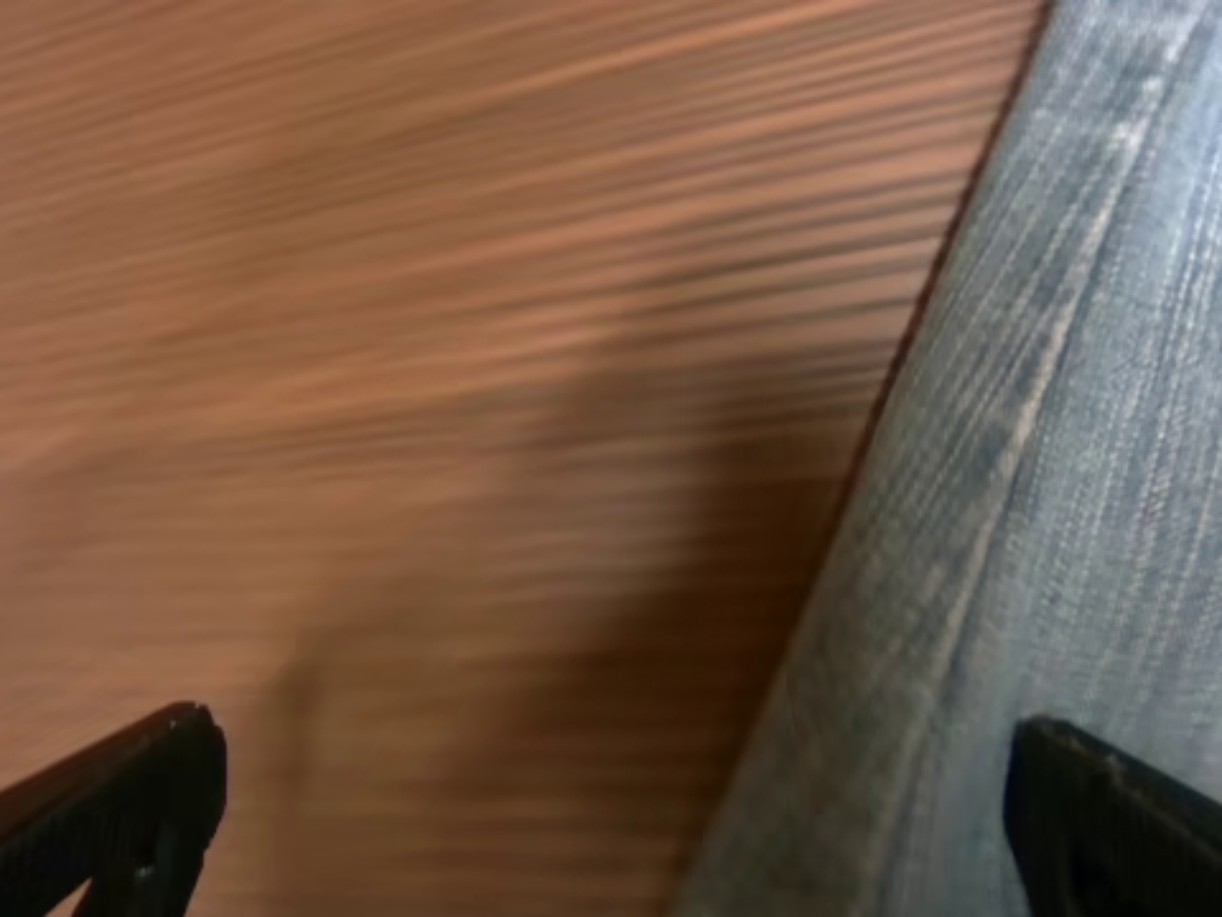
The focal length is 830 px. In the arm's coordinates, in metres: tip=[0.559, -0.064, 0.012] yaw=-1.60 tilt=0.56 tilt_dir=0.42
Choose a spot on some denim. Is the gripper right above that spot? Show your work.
Denim: at (1134, 561)
Spot straight below the gripper: (653, 711)
Offset right in the picture ≈ 0.059 m
Offset up in the picture ≈ 0.023 m
Picture right, in the arm's axes = (cos(yaw), sin(yaw)) = (cos(-1.60), sin(-1.60)) = (-0.029, -1.000)
Picture up, in the arm's axes = (-sin(yaw), cos(yaw)) = (1.000, -0.029)
Move = offset right * picture right + offset up * picture up = 0.059 * (-0.029, -1.000) + 0.023 * (1.000, -0.029) = (0.021, -0.060) m
New position = tip + move = (0.559, -0.064) + (0.021, -0.060) = (0.580, -0.124) m
Length of the move = sqrt(0.021^2 + (-0.060)^2) = 0.064 m
Lined up (within 0.02 m)? 0.064 >= 0.02, so no
